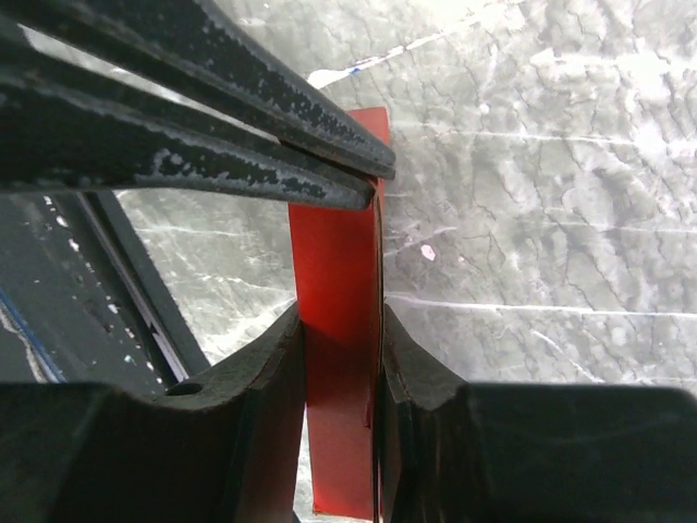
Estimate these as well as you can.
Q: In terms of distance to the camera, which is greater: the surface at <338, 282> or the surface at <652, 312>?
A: Of the surface at <338, 282> and the surface at <652, 312>, the one farther from the camera is the surface at <652, 312>.
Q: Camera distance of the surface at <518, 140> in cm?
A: Measured from the camera, the surface at <518, 140> is 17.4 centimetres away.
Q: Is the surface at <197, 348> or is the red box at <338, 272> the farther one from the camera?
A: Of the surface at <197, 348> and the red box at <338, 272>, the more remote from the camera is the surface at <197, 348>.
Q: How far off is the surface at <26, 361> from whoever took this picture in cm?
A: The surface at <26, 361> appears at a camera distance of 24.8 centimetres.
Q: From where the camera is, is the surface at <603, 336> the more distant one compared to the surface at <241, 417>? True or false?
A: True
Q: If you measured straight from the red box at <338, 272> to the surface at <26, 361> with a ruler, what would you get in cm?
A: The real-world distance between the red box at <338, 272> and the surface at <26, 361> is approximately 24.3 centimetres.
